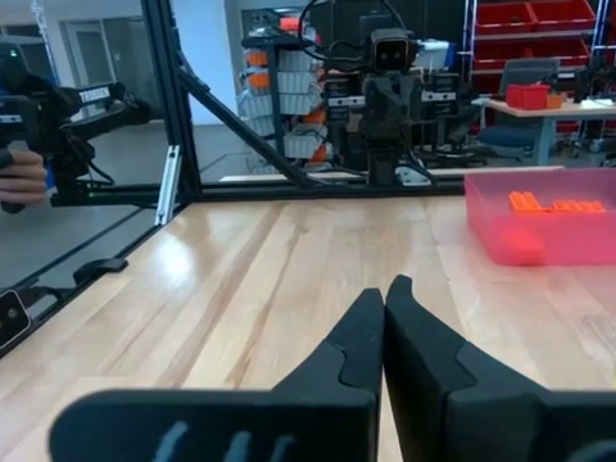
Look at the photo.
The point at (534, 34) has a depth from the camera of 348cm.
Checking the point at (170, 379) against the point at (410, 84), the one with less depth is the point at (170, 379).
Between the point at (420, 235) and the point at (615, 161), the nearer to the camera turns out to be the point at (420, 235).
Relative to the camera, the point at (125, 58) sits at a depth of 448cm.
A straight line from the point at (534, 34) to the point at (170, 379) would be 420cm long.
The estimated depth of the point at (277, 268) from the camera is 50cm.
